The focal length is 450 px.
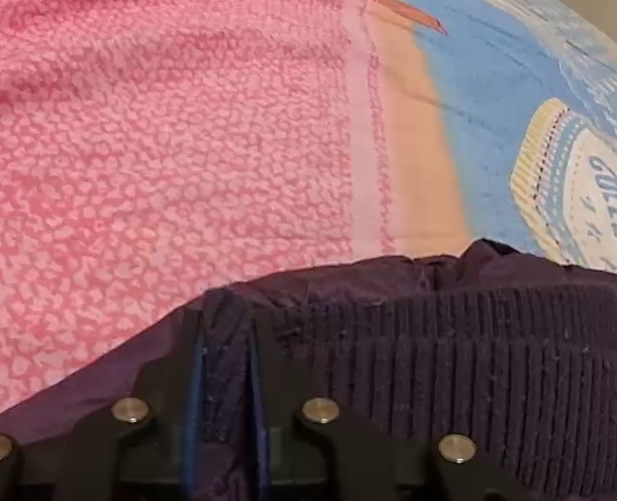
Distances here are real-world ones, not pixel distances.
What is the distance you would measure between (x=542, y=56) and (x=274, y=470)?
0.535 meters

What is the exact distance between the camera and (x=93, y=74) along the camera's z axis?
5.99 inches

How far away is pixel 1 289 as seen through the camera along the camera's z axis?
0.099 m

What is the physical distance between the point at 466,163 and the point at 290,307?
145 millimetres

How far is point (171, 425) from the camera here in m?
0.073

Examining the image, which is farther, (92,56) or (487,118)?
(487,118)

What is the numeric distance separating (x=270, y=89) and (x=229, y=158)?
2.05 inches

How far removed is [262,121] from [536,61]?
0.397m

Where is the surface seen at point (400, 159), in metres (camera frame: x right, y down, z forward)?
(0.043, -0.040, 0.199)

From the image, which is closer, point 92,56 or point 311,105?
point 92,56

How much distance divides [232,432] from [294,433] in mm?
25

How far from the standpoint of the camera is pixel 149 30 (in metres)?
0.180

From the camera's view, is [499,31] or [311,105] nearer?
[311,105]

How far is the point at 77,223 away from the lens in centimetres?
12.0

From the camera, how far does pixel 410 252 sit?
0.168 m

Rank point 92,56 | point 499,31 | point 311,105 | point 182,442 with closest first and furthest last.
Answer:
1. point 182,442
2. point 92,56
3. point 311,105
4. point 499,31

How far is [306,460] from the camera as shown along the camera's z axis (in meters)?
0.072

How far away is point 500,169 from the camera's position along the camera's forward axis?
0.234 m

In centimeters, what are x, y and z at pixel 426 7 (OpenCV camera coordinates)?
(12.3, -22.5, 37.2)

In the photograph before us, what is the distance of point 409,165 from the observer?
0.653ft

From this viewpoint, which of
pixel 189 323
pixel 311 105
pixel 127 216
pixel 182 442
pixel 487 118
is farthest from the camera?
pixel 487 118

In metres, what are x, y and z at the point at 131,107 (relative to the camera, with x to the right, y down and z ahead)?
(-0.066, -0.054, 0.153)

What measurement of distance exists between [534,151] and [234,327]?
0.244 metres
